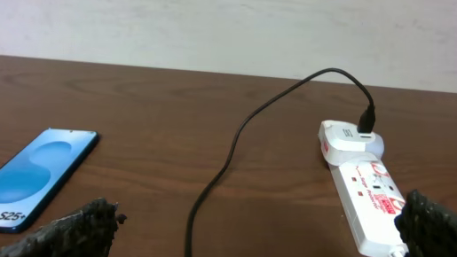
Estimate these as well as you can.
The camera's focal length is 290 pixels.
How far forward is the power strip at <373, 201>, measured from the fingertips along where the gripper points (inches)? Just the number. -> 6.3
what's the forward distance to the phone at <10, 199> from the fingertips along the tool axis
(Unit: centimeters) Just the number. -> 14.9
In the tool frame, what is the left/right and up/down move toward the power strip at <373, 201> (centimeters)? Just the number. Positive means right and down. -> (12.3, 12.5)
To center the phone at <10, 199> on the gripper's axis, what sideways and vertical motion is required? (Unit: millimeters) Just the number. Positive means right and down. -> (-238, 117)
